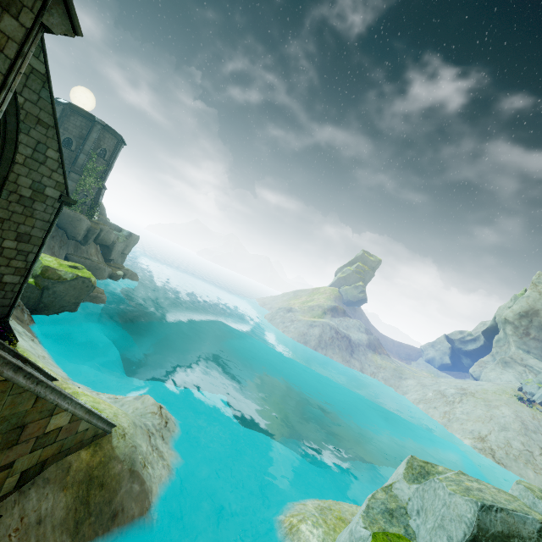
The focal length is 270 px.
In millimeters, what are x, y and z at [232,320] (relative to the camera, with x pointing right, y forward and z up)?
(-7963, 56000, -10238)

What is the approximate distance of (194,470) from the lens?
9.78m

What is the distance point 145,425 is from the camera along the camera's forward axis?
9.19 metres

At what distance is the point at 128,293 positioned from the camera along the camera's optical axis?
57.2m

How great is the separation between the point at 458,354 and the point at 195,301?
63.9 meters

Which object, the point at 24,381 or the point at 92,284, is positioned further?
the point at 92,284

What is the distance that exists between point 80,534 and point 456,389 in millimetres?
42348

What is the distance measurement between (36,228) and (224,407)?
12100 millimetres

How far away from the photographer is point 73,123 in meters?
26.8

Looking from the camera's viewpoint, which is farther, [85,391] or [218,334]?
[218,334]

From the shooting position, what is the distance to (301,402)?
1244 inches

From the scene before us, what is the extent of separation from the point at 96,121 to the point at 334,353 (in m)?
41.8

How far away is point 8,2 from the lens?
431cm

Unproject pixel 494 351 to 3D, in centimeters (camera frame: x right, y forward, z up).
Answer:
(3803, 4619, -1364)

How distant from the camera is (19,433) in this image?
4980mm

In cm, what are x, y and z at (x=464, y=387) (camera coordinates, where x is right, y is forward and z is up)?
(2568, 3597, -1546)

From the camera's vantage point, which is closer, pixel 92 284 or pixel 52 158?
pixel 52 158

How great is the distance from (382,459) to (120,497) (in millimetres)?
26703

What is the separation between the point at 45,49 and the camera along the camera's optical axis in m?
7.84

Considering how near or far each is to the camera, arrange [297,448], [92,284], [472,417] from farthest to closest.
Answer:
[472,417] → [297,448] → [92,284]

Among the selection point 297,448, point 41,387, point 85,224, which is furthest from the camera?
point 85,224

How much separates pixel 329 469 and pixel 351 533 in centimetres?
999

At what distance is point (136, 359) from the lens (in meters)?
25.8
